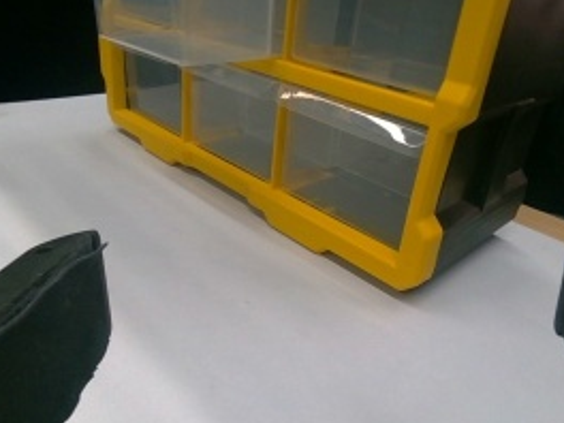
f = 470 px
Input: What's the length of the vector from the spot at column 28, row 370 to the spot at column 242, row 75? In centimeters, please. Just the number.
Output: 29.8
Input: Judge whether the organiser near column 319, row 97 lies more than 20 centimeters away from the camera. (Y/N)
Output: Y
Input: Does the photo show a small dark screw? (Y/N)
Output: N
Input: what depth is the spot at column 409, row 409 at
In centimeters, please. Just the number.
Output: 21.2
